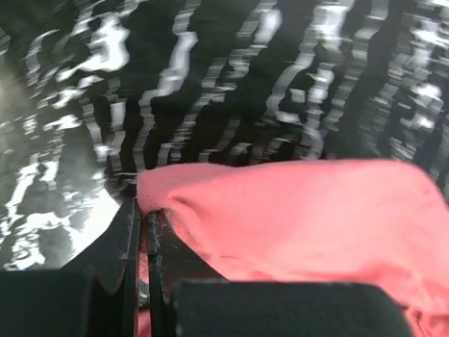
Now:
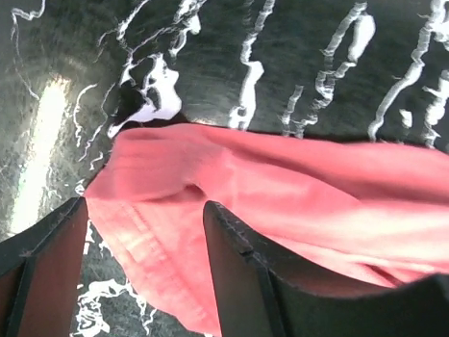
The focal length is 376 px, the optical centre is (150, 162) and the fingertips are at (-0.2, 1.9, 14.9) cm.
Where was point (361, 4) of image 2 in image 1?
[265, 0]
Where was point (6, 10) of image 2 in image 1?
out of view
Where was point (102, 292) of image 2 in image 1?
[41, 224]
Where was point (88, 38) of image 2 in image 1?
out of view
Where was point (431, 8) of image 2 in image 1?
[313, 13]
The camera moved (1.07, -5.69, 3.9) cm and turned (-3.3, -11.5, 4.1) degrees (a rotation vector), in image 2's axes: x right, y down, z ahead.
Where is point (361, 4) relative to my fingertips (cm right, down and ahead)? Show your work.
Match in image 1: (265, 0)
Lens distortion: small
Without the rotation = (265, 0) rotated by (3.3, 11.5, -4.1) degrees = (344, -54)
Parallax in y = -54 − 4 = -58 px
Pixels from centre = -54 − 162 = -216 px
Depth = (focal length × move down − pixels from centre × move ahead) ÷ parallax = (376 × (-5.69) − (-216) × 3.9) ÷ (-58) = (-2139.44 − (-842.4)) ÷ (-58) = -1297.04 ÷ (-58) = 22.4 cm
Right of the camera ≈ 12.7 cm
Down from the camera ≈ -9.5 cm
Offset = (right, down, depth) − fingertips = (12.7, -9.5, 22.4) − (-0.2, 1.9, 14.9) = (12.9, -11.4, 7.5) cm
Between the fingers? no
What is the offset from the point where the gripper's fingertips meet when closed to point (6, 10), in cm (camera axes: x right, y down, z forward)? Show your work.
Match in image 1: out of view, so can't triangulate
Depth by eye ≈ 21.5 cm
Right of the camera = (x − centre x) × depth ÷ focal length = (6 − 150) × 21.5 ÷ 376 = -8.2 cm
Down from the camera = (y − centre y) × depth ÷ focal length = (10 − 162) × 21.5 ÷ 376 = -8.7 cm
Offset = (right, down, depth) − fingertips = (-8.2, -8.7, 21.5) − (-0.2, 1.9, 14.9) = (-8.0, -10.6, 6.6) cm
Between the fingers? no
